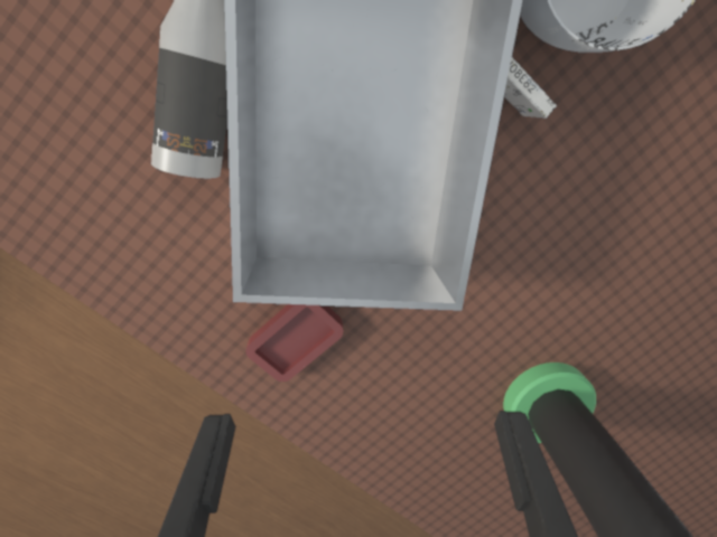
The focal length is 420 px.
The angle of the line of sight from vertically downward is 23°.
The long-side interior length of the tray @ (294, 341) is 2.6 inches.
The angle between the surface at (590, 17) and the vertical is 90°.
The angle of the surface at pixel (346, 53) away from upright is 90°.
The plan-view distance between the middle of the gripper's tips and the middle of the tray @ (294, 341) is 4.8 inches.
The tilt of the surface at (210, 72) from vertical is 55°.
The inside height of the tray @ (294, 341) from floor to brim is 0.3 inches.
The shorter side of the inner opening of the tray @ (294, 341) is 1.4 inches.
